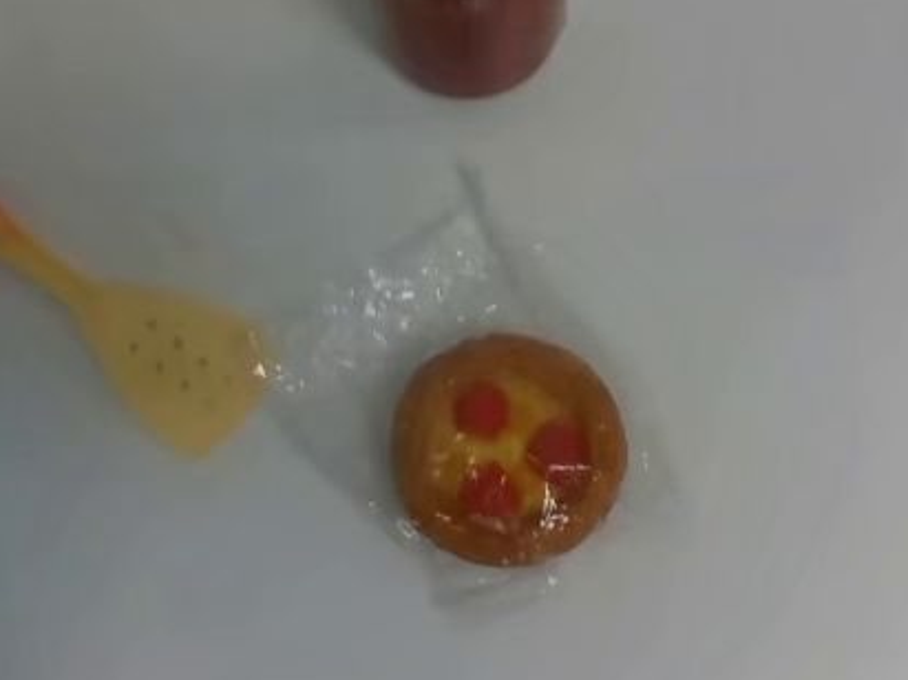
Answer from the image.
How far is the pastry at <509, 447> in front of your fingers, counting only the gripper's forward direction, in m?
0.262 m.

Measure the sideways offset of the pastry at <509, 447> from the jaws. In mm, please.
31 mm to the right.

